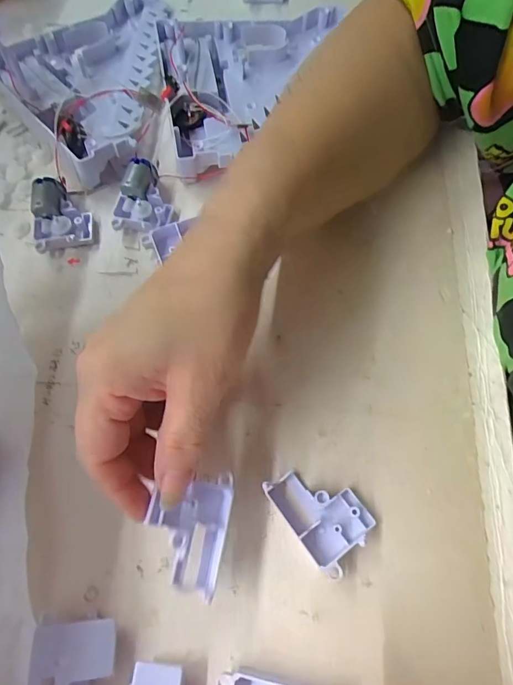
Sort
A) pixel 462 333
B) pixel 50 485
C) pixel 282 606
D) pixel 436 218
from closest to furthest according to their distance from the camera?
pixel 282 606 < pixel 50 485 < pixel 462 333 < pixel 436 218

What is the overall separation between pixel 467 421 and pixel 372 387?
0.055 metres

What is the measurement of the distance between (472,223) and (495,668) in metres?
0.245

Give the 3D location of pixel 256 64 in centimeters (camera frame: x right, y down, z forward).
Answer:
(0.0, -20.6, 32.1)

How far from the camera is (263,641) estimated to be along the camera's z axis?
203 mm

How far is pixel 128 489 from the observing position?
0.191m

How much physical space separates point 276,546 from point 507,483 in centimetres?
12.4

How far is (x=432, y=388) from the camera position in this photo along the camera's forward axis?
0.246m

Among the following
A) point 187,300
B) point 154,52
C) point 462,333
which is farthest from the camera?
point 154,52

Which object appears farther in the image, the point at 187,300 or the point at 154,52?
the point at 154,52

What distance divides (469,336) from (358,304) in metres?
0.068

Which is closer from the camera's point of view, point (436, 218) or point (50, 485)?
point (50, 485)

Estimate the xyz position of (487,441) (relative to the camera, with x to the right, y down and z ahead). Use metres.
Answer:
(0.126, 0.054, 0.236)

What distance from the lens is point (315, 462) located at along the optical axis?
0.232m

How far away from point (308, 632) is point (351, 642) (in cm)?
2.0

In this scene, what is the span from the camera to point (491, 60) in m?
0.227

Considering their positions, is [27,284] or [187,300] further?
[27,284]

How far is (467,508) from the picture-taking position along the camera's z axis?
0.224 metres

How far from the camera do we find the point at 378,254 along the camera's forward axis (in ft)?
0.895

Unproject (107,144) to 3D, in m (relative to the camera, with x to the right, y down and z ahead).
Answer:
(-0.098, -0.130, 0.285)

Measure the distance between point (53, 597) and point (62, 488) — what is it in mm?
51

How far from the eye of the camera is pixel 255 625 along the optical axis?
0.206 meters

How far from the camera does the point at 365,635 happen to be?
20.2cm
